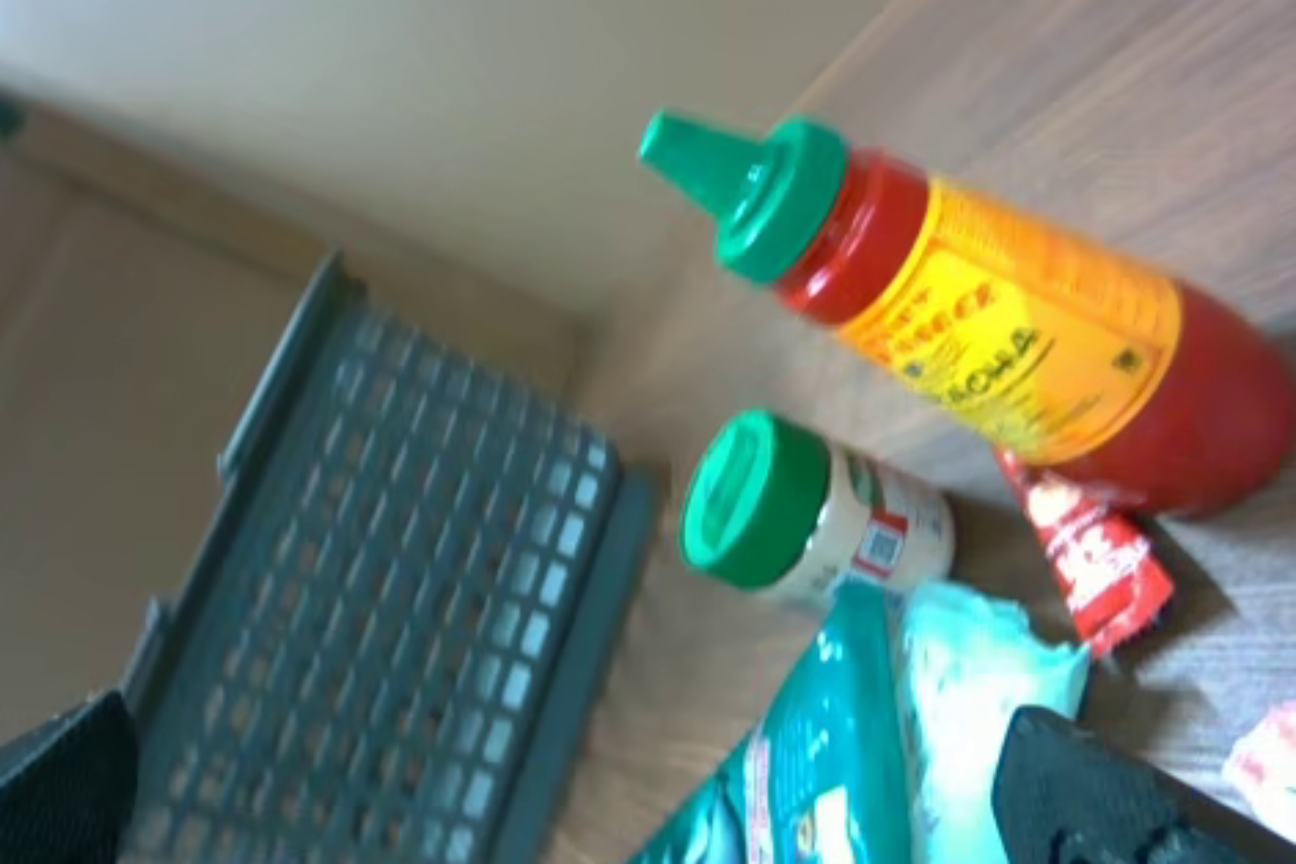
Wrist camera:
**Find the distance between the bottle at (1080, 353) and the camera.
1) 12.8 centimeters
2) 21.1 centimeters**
2) 21.1 centimeters

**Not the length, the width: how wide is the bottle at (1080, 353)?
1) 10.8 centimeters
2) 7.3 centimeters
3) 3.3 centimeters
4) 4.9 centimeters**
4) 4.9 centimeters

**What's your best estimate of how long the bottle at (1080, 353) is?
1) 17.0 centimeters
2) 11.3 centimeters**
1) 17.0 centimeters

